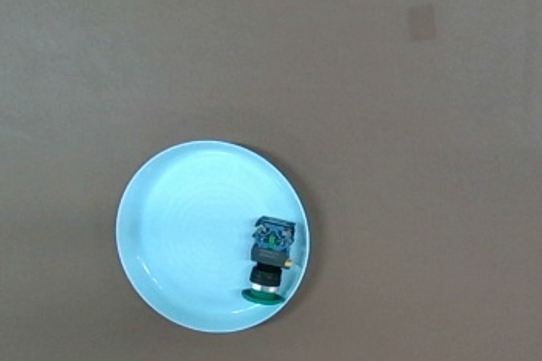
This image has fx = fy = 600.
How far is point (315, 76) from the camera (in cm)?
54.5
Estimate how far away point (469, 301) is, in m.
0.579
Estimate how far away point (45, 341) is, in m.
0.615
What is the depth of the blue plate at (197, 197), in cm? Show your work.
Physical size ≈ 18.3 cm
Opposite edges: (147, 302), (278, 170)
Size in pixels = √((278 - 147)² + (302 - 170)²) = 186 px
Depth = focal length × physical size / size in pixels = 600 × 18.3 / 186 = 59.0 cm
